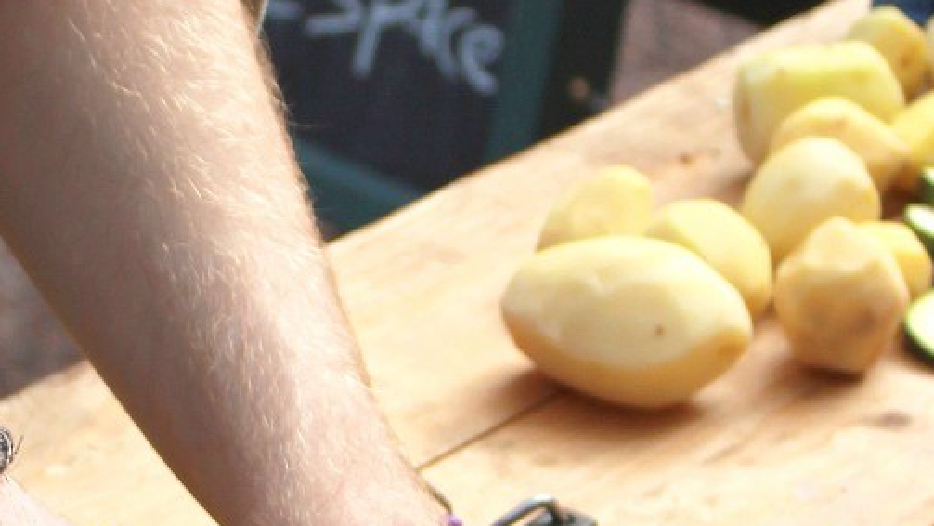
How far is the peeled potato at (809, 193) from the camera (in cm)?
231.4
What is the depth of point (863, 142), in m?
2.39
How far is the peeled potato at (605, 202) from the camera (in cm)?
230.5
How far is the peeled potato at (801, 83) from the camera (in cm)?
243.9
